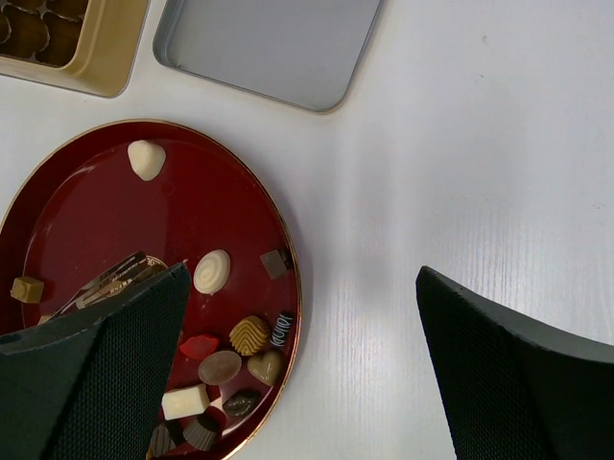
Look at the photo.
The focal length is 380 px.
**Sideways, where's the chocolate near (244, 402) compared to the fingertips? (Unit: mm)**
left by 48

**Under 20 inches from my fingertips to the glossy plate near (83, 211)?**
yes

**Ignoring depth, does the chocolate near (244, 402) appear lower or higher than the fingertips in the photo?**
lower

